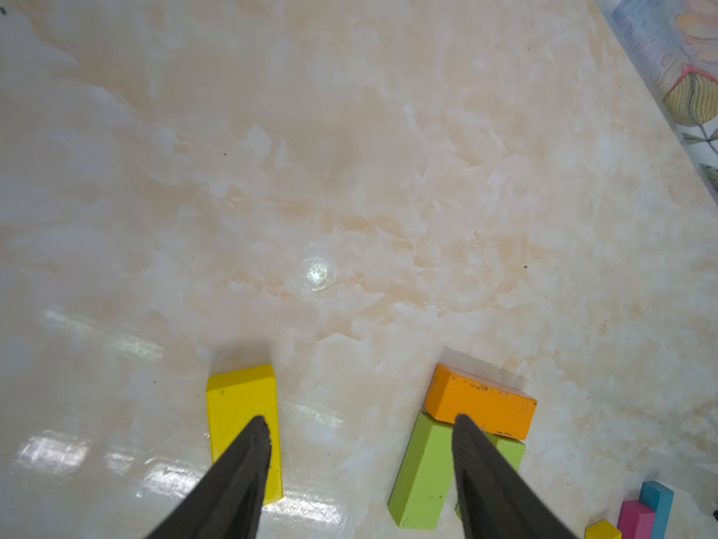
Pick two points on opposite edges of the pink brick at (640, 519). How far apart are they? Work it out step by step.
Physical span ≈ 3.3 cm
Edges: (619, 519), (654, 519)
Apparent span = 654 − 619 = 35 px
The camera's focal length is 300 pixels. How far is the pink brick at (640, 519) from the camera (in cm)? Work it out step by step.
Depth = focal length × physical span ÷ apparent span = 300 × 3.3 ÷ 35 = 28.3 cm
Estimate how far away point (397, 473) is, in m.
0.192
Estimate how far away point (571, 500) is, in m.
0.267
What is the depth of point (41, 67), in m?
0.114
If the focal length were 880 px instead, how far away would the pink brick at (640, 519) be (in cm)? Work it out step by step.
Depth = focal length × physical span ÷ apparent span = 880 × 3.3 ÷ 35 = 83.0 cm
